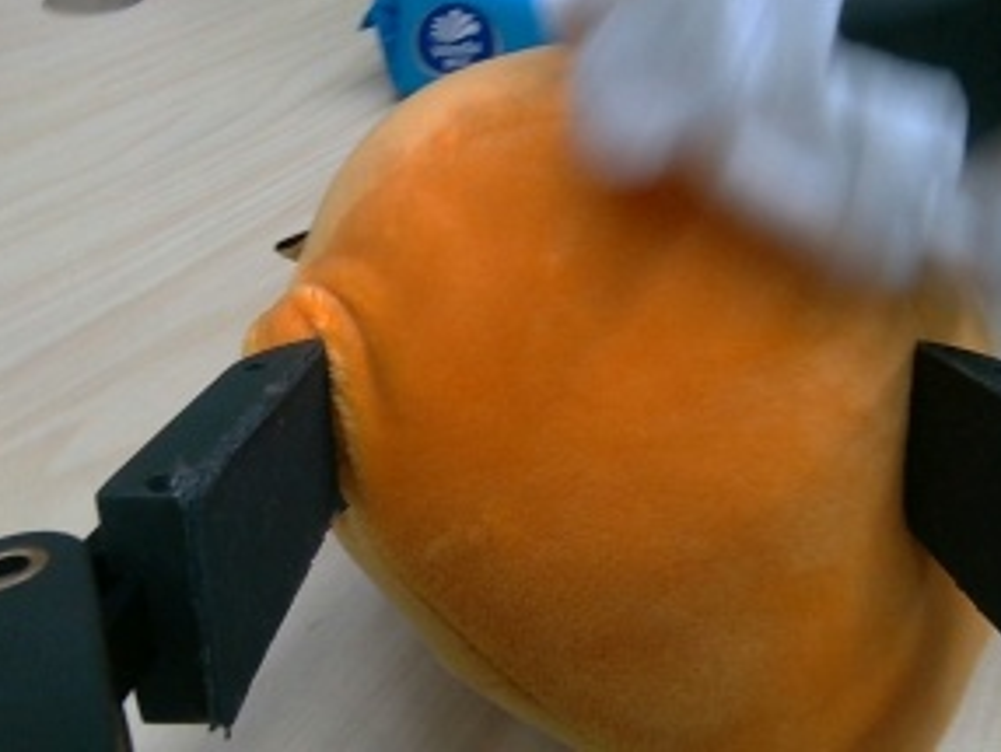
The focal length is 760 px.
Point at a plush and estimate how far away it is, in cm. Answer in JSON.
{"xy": [624, 382], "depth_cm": 8.3}
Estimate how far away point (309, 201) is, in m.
0.270
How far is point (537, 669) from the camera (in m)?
0.098
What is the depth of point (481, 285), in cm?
8.6
